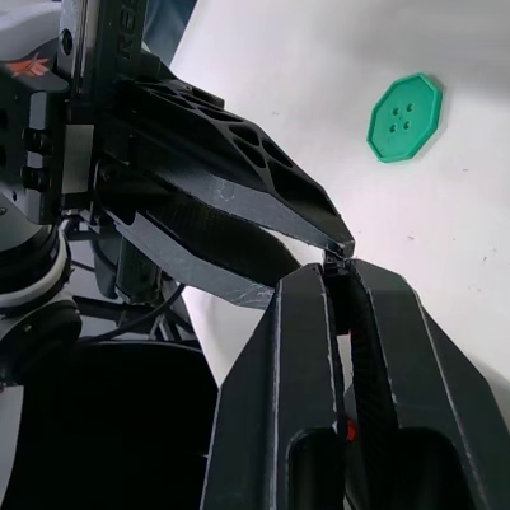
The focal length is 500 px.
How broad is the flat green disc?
46 millimeters
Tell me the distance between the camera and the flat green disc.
253 millimeters
